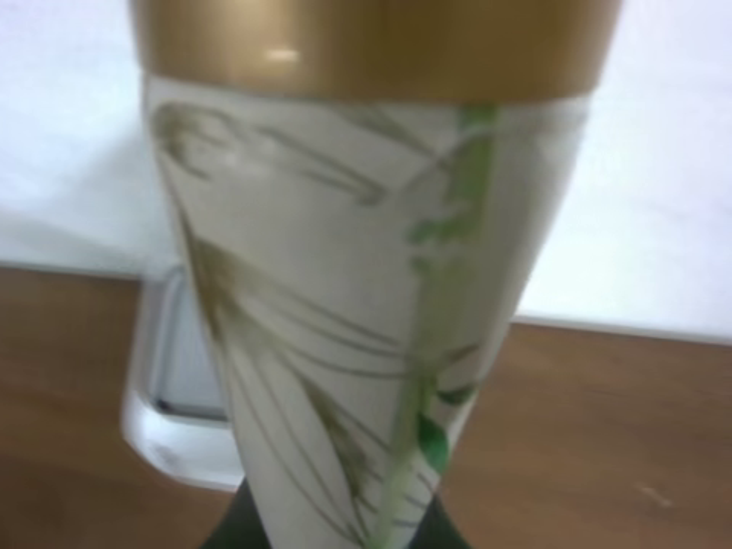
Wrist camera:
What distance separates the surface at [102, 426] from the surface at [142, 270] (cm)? distance from the surface at [102, 426] to the surface at [142, 270] is roughly 12.6 centimeters
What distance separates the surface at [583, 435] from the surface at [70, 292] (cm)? distance from the surface at [583, 435] to the surface at [70, 292] is roughly 40.4 centimeters
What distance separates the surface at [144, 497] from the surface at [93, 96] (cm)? distance from the surface at [144, 497] to the surface at [93, 96] is roughly 24.4 centimeters
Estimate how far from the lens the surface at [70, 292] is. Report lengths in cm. Along the camera's viewing axis, the surface at [70, 292] is 40.5 centimeters out.
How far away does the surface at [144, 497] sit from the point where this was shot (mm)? The surface at [144, 497] lies at roughly 305 millimeters from the camera.
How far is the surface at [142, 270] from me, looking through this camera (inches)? The surface at [142, 270] has a depth from the camera of 15.5 inches.
